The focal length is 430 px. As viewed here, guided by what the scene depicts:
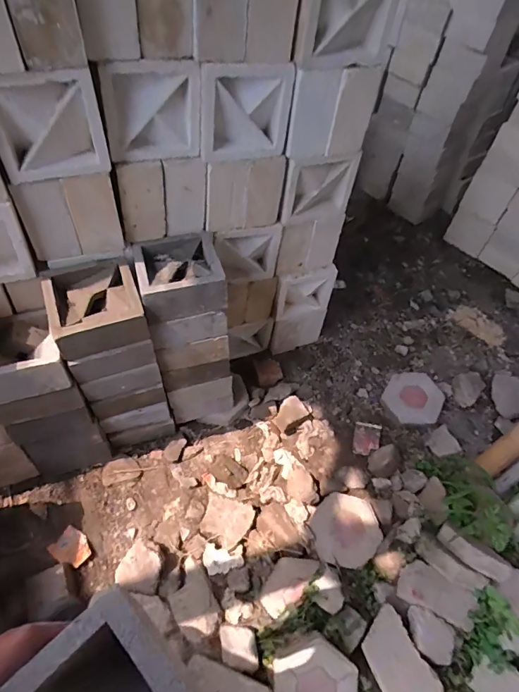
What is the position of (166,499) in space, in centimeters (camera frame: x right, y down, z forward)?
(-28.2, 46.9, 131.6)

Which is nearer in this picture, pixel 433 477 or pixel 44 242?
pixel 44 242

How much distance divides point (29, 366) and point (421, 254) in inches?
76.29

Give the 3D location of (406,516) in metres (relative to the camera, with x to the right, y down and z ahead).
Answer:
(0.457, 0.532, 1.344)

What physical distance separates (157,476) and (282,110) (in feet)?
3.54

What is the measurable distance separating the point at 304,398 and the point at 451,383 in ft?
1.88

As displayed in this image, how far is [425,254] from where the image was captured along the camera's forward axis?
2.25 metres

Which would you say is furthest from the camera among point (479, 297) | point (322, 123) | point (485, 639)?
point (479, 297)

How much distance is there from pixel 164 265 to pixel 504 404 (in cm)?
136.0

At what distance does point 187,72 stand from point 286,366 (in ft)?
3.38

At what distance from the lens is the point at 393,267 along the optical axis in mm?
2103

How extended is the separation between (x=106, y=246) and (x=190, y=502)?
31.00 inches

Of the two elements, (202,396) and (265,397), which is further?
(265,397)

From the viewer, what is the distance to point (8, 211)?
86.2 centimetres

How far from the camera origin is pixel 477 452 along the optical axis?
5.031 ft

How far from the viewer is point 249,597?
1187 mm

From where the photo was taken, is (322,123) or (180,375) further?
(180,375)

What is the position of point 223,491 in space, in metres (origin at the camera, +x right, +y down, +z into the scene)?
(-0.114, 0.458, 1.360)

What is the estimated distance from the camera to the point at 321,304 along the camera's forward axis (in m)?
1.58

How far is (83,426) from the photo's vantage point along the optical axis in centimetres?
118.6

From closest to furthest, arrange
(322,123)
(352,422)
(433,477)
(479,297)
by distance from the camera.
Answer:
(322,123)
(433,477)
(352,422)
(479,297)

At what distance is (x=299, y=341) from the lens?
170.5 cm

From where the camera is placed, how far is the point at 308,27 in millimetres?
906
